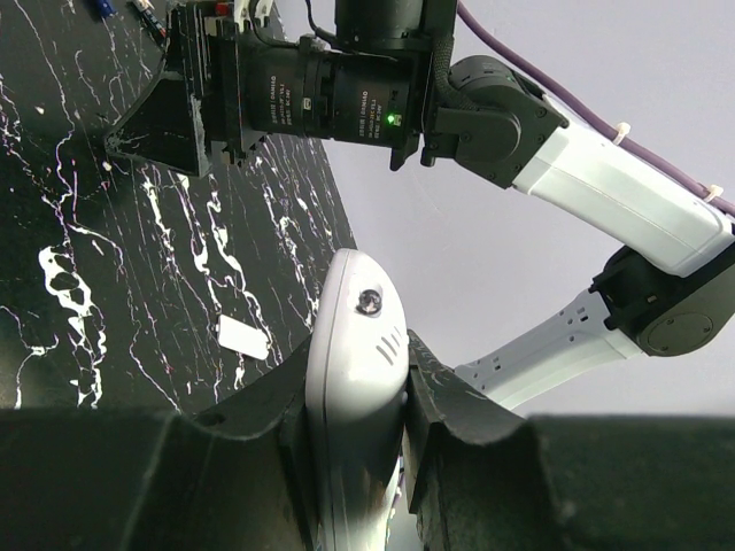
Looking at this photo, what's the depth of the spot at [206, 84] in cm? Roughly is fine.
The spot at [206, 84] sits about 27 cm away.

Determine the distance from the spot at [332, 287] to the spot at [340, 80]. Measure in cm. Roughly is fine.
My estimate is 22 cm.

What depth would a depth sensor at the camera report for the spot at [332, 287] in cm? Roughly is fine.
About 10 cm from the camera.

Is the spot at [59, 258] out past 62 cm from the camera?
Nope

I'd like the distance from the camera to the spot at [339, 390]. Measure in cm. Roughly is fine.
8 cm or so.

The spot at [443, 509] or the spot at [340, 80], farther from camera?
The farther one is the spot at [340, 80].

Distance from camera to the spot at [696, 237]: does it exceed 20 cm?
Yep

